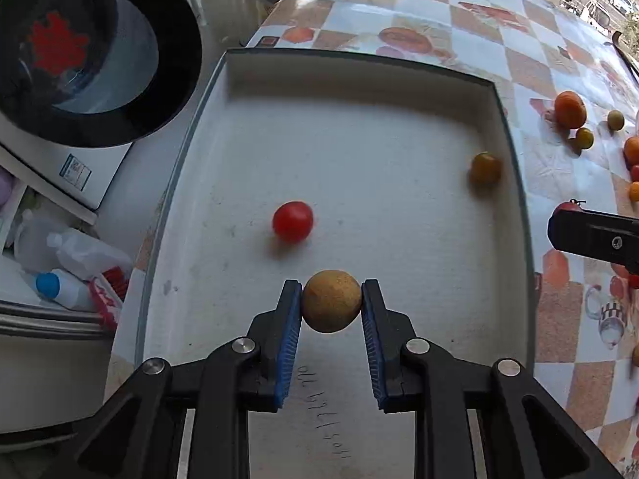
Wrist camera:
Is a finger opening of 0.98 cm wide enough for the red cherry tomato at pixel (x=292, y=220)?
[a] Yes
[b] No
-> [b] No
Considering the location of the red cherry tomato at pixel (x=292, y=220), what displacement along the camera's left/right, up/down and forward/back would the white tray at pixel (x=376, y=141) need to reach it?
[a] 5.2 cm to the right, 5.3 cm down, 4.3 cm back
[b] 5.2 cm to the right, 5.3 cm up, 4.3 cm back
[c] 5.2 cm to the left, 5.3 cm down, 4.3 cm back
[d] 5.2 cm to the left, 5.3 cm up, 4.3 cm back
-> [c] 5.2 cm to the left, 5.3 cm down, 4.3 cm back
